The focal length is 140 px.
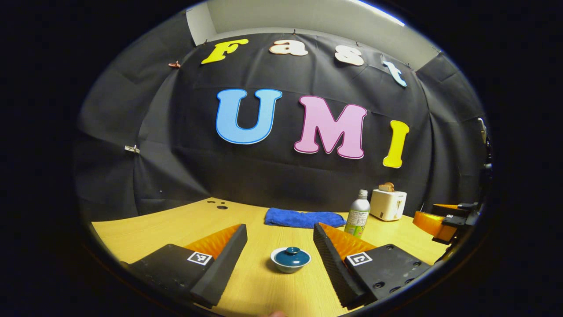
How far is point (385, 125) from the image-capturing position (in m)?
0.614

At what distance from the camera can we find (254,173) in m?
0.679

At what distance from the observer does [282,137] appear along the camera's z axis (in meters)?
0.648

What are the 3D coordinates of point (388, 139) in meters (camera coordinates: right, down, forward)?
(0.611, -0.149, 0.618)

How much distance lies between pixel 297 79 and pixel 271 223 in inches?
31.13

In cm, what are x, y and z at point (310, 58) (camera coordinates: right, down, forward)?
(17.7, -69.9, 60.1)

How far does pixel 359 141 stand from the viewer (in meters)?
0.628

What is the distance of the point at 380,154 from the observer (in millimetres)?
630

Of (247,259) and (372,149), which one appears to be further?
(372,149)

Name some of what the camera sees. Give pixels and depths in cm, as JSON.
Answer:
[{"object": "bottle", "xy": [357, 213], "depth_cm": 32.4}, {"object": "teacup", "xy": [290, 259], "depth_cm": 20.1}]

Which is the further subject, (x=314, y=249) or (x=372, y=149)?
(x=372, y=149)

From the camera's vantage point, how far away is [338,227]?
1.572 ft

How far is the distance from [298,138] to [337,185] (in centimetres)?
32.8

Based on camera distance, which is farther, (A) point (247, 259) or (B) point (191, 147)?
(B) point (191, 147)

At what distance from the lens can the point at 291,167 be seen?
664mm

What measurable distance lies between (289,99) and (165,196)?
0.911 metres

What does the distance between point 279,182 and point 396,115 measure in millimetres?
840

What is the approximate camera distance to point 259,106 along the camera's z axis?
0.632m
